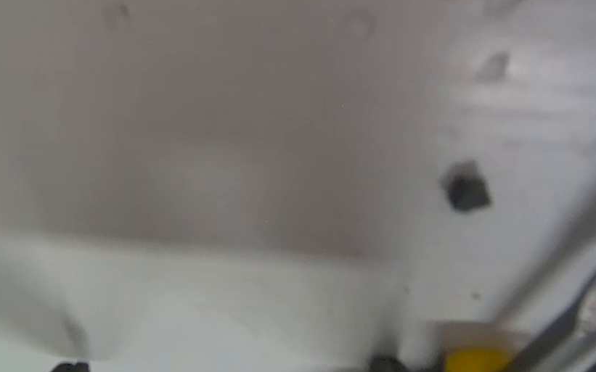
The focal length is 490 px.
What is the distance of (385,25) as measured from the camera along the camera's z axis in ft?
0.171

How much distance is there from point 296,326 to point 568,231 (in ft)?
0.151

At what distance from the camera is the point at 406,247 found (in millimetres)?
79

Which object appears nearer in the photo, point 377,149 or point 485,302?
point 377,149

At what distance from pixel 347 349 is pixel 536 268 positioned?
0.118 feet

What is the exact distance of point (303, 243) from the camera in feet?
0.256

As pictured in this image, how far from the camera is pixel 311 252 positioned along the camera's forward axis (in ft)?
0.262

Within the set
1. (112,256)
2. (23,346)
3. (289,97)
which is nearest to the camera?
(289,97)

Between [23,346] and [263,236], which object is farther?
[23,346]

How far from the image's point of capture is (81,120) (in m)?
0.060

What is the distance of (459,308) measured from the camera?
0.090 metres

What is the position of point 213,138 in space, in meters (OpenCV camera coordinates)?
(-0.011, -0.006, 0.063)

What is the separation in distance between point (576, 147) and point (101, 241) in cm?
6.8

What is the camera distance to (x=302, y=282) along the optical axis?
8.5 centimetres

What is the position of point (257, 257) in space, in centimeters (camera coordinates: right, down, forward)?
(-0.7, 1.0, 8.0)

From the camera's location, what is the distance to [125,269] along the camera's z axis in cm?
8.2

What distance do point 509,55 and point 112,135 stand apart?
0.159 feet

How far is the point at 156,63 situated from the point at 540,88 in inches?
1.74

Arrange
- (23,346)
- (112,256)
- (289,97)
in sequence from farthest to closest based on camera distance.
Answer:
(23,346)
(112,256)
(289,97)

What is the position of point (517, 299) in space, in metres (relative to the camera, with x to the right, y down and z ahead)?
(0.035, 0.016, 0.088)

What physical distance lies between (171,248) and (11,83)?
35 mm

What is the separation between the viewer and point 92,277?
8.4 centimetres
